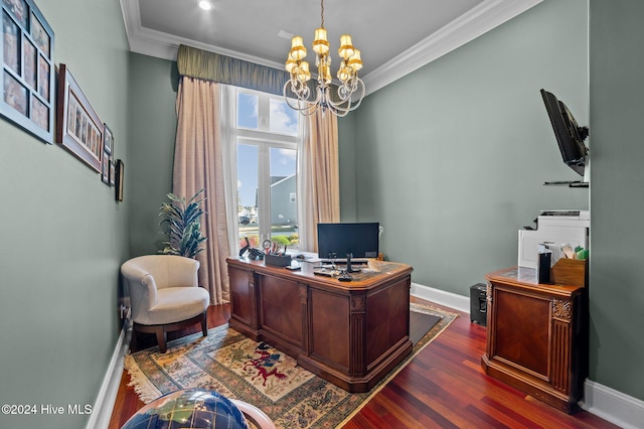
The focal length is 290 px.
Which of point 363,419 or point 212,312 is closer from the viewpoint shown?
point 363,419

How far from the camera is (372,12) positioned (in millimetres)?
3330

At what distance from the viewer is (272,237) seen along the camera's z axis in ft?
15.4

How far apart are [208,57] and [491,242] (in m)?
4.32

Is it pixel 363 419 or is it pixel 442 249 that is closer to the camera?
pixel 363 419

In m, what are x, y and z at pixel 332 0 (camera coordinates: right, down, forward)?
(0.11, -2.30, 3.11)

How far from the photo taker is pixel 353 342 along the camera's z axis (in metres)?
2.06

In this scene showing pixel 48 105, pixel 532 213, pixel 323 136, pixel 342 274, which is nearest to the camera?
pixel 48 105

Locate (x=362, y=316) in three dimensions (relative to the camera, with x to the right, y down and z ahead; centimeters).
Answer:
(29, 73, 205)

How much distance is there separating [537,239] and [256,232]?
3.58 m

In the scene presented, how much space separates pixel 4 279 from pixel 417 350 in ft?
8.96

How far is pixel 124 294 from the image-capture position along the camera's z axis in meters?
2.88

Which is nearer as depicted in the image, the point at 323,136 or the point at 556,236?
the point at 556,236

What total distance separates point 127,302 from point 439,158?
160 inches

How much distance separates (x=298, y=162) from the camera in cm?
486

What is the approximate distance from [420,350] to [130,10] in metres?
4.56

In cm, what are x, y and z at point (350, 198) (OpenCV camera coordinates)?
(53, -29, 534)

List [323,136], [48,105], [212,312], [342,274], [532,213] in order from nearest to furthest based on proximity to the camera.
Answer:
1. [48,105]
2. [342,274]
3. [532,213]
4. [212,312]
5. [323,136]

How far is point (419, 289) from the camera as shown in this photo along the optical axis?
416 centimetres

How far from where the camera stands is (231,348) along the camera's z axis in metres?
2.70

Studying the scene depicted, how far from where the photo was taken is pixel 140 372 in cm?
233

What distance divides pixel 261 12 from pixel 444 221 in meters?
3.38

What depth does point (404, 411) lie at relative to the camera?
1854 mm
